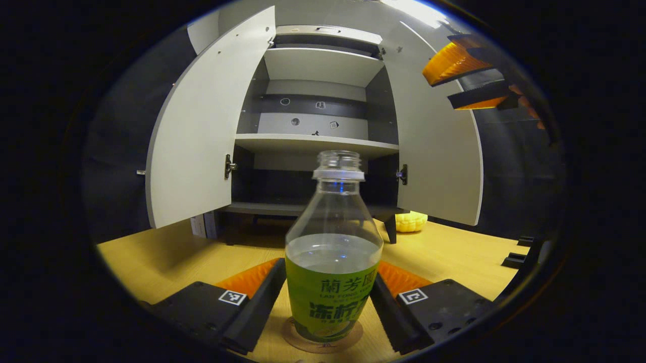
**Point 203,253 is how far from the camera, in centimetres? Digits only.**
30.0

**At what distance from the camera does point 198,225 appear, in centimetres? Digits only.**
40.2

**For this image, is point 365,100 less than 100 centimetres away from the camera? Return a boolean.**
true

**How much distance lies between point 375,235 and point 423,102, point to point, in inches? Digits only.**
16.1

